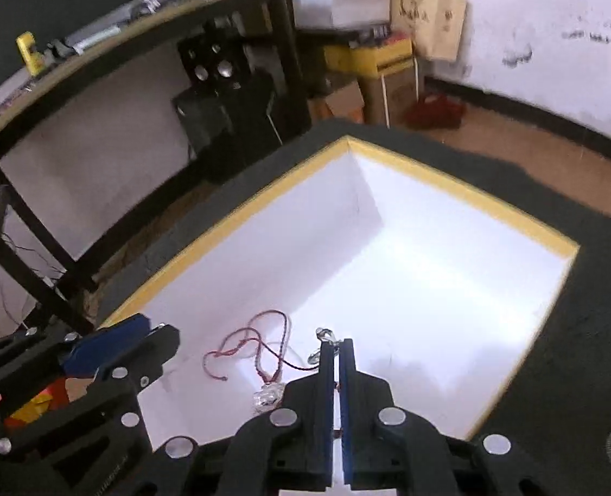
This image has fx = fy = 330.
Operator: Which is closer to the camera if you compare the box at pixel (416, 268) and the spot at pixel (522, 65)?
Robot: box at pixel (416, 268)
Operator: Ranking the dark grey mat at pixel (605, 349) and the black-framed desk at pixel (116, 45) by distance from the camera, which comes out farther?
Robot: black-framed desk
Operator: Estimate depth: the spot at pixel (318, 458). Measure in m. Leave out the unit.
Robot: 0.065
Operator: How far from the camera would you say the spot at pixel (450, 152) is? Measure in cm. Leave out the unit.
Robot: 46.3
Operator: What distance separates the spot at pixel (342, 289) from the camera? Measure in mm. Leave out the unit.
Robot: 341
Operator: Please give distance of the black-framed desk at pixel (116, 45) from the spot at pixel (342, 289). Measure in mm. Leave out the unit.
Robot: 674
